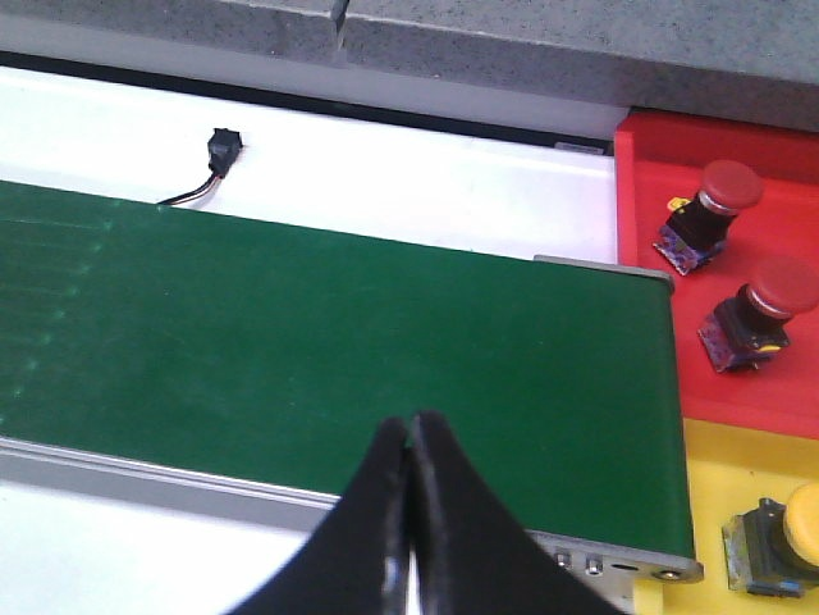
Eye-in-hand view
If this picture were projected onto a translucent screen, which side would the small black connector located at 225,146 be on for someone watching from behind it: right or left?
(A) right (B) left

A

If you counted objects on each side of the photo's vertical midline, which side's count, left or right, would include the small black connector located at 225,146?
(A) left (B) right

A

